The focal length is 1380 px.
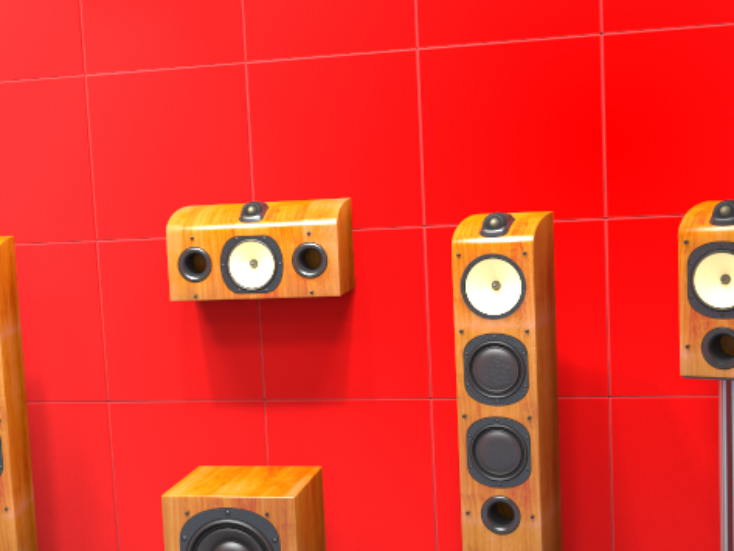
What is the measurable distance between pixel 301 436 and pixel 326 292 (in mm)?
528

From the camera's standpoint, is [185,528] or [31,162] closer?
[185,528]

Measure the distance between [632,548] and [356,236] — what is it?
1184 mm

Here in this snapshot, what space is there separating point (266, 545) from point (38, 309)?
3.93ft

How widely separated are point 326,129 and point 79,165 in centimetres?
77

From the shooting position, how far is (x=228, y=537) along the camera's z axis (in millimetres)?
3538

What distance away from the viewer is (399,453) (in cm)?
406

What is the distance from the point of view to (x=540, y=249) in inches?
137

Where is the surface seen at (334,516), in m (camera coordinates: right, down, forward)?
(-0.10, 0.72, 4.11)

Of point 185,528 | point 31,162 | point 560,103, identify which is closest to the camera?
point 185,528

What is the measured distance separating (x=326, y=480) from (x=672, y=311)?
110 cm

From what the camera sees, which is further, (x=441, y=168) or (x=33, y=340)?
(x=33, y=340)

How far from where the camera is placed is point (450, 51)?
3.92 m

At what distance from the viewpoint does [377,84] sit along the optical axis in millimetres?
3967

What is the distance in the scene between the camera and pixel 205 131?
4063mm

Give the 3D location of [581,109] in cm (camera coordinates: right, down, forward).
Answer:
(58, -45, 388)

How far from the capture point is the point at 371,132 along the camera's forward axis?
3983mm

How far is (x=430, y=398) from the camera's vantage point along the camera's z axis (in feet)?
13.2

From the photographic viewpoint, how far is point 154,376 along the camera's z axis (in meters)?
4.16

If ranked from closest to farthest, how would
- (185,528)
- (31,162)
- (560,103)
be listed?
(185,528)
(560,103)
(31,162)

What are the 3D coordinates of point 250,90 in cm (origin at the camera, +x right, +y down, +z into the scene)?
(-34, -54, 403)

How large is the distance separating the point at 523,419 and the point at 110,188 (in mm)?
1484
